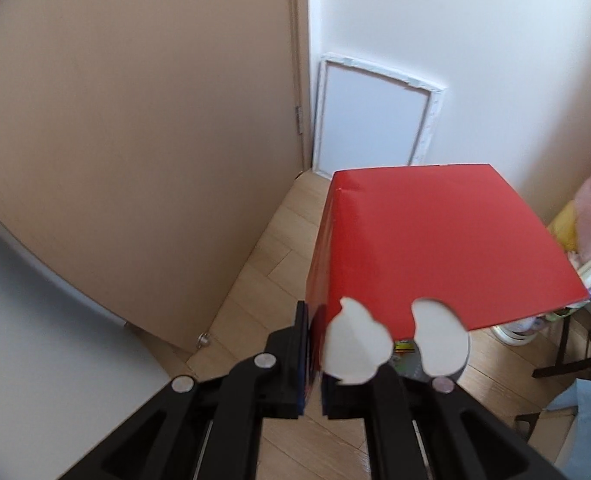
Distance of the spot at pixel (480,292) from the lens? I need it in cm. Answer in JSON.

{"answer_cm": 6.2}

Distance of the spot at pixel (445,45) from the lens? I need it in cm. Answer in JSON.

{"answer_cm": 44.0}

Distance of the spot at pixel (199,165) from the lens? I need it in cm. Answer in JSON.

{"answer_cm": 48.1}

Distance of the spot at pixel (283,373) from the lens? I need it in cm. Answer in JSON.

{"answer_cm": 7.1}

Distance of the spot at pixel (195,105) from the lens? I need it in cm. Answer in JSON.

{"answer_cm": 40.3}

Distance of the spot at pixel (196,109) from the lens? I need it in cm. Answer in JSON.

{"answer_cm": 41.0}

